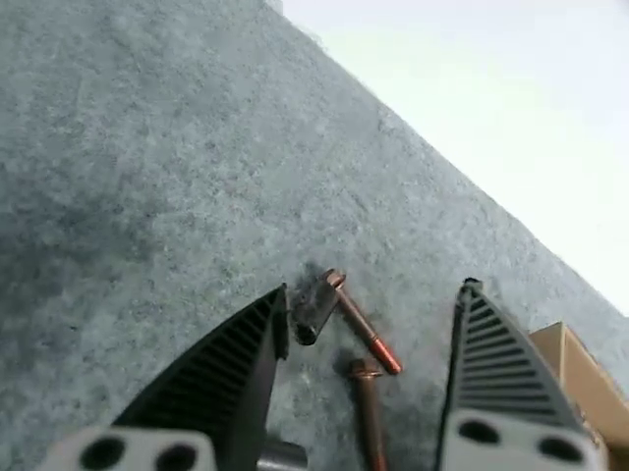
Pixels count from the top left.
How much distance separates the camera from the surface at (x=568, y=254)? about 59.1 cm
The surface at (x=183, y=284) is how far from the camera? about 20.5 cm
Depth estimate for the surface at (x=518, y=288), please. about 45.4 cm
Estimate how far from the lens the surface at (x=617, y=204) is. about 52.4 cm
Judging from the image, how far is the surface at (x=568, y=254) from the surface at (x=536, y=222)? about 8.0 cm
How far back from the lens is the surface at (x=384, y=235)? about 33.9 cm
